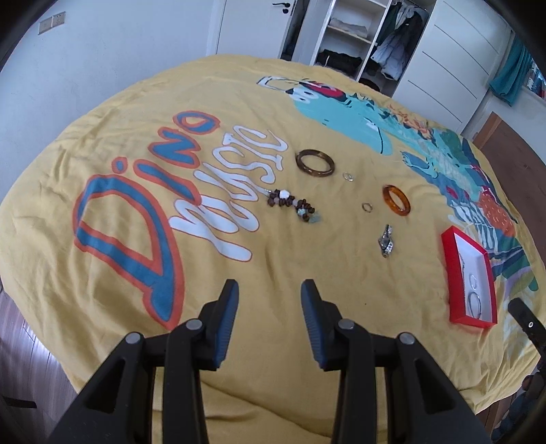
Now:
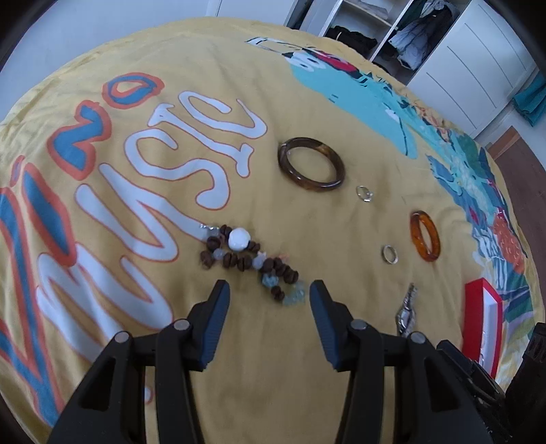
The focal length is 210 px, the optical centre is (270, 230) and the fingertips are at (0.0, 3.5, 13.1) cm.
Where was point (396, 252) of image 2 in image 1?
[372, 206]
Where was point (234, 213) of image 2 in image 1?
[279, 185]
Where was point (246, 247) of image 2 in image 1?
[288, 197]
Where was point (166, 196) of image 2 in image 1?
[247, 176]
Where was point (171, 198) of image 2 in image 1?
[249, 177]
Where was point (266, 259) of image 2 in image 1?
[298, 200]
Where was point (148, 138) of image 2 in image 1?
[227, 151]
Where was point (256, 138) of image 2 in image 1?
[283, 151]
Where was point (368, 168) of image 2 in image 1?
[350, 162]
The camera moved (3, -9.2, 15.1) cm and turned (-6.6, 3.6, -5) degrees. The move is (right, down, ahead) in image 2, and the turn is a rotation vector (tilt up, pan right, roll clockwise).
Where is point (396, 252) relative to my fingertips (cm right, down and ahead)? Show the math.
Same point in image 1: (372, 206)
Lens distortion: too large to triangulate
Depth by eye ≈ 20.1 cm
Right of the camera ≈ 13.9 cm
Down from the camera ≈ 2.4 cm
From the fingertips = (right, down, depth) - fingertips = (13.9, 2.4, 20.1) - (0.0, 3.5, 13.1) = (13.9, -1.1, 7.0) cm
If I closed now, would that point be between the fingertips? no
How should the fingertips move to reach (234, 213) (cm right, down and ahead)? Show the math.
Same point in image 1: (279, 185)
Lens distortion: small
With the camera's turn undone = (279, 185) rotated by (6.6, -3.6, 5) degrees = (271, 159)
Shift in y = 159 - 213 = -54 px
Pixels from centre = 159 - 230 = -71 px
Depth = (focal length * move down - pixels from centre * move ahead) / shift = (210 * (-9.2) - (-71) * 15.1) / (-54) = (-1932 - (-1072.1)) / (-54) = -859.9 / (-54) = 15.9 cm
Right of the camera = (x - centre x) * depth / focal length = (234 - 270) * 15.9 / 210 = -2.7 cm
Down from the camera = (y - centre y) * depth / focal length = (213 - 230) * 15.9 / 210 = -1.3 cm
From the fingertips = (right, down, depth) - fingertips = (-2.7, -1.3, 15.9) - (0.0, 3.5, 13.1) = (-2.7, -4.8, 2.8) cm
If I closed now, would that point be between the fingertips? no
